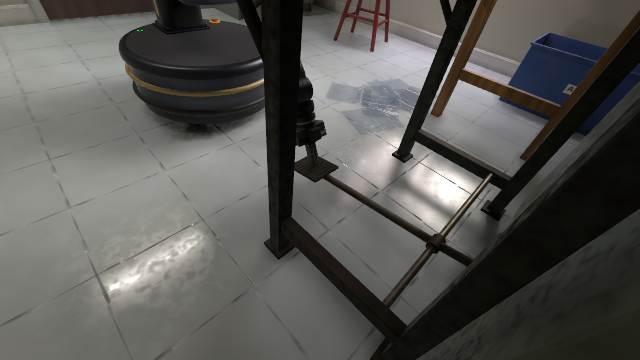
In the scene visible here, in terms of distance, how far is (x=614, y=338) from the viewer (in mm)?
182

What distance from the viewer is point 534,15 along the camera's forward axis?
167.0cm

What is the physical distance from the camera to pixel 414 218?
86.1 cm

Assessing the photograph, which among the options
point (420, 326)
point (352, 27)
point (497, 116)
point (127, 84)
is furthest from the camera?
point (352, 27)

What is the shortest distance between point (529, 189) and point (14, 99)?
2.070 meters

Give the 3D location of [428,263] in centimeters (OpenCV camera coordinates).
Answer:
(30.4, 23.4, 74.9)

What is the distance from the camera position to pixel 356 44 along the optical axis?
2.030m

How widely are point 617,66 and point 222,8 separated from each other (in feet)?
8.192

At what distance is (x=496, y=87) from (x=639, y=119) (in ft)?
3.838

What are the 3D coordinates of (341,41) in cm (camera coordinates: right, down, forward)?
(16.4, -105.7, 204.2)

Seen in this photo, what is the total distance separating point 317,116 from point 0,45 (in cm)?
171.3

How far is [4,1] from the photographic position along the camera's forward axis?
5.023 ft

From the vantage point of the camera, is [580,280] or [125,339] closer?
[580,280]

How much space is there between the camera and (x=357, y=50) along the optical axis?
1.937 metres

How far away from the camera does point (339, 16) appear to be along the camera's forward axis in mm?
2566

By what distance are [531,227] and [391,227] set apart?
609 millimetres

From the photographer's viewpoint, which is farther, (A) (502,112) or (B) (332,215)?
(A) (502,112)

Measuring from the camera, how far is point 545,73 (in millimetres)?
1384

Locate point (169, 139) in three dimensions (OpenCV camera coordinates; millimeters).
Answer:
(-567, -153, 1007)

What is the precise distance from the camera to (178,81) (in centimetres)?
91.3

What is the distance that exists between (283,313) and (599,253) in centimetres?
55.6

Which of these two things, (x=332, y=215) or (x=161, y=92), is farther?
(x=161, y=92)

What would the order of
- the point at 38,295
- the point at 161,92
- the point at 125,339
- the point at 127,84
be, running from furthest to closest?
1. the point at 127,84
2. the point at 161,92
3. the point at 38,295
4. the point at 125,339
